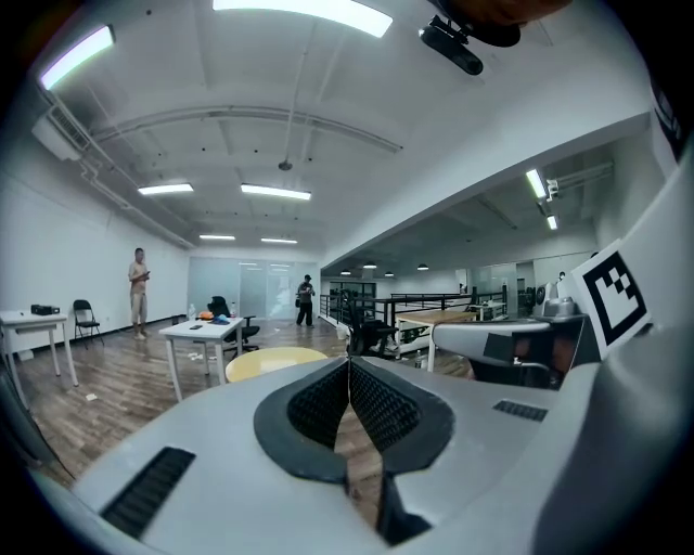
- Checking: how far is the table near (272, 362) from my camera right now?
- Approximately 884 mm
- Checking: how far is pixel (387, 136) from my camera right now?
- Approximately 2008 mm
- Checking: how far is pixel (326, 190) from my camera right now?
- Approximately 3863 mm
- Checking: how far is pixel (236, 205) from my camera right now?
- Approximately 4201 mm
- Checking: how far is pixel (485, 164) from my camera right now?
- Approximately 1096 mm
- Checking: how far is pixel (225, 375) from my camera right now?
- Approximately 1123 mm
